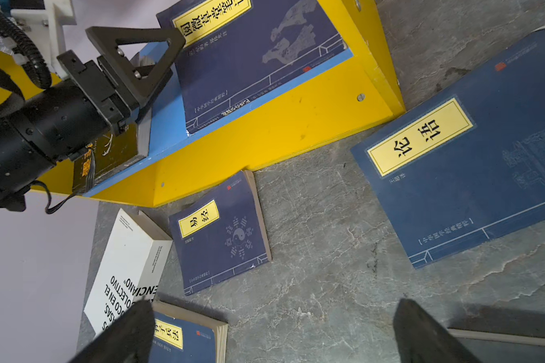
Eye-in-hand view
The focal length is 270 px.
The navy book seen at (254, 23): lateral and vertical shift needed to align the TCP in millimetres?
left 15 mm; up 80 mm
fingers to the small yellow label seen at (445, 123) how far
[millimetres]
252 mm
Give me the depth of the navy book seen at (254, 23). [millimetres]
258 mm
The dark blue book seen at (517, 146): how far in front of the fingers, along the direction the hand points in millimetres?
151 mm
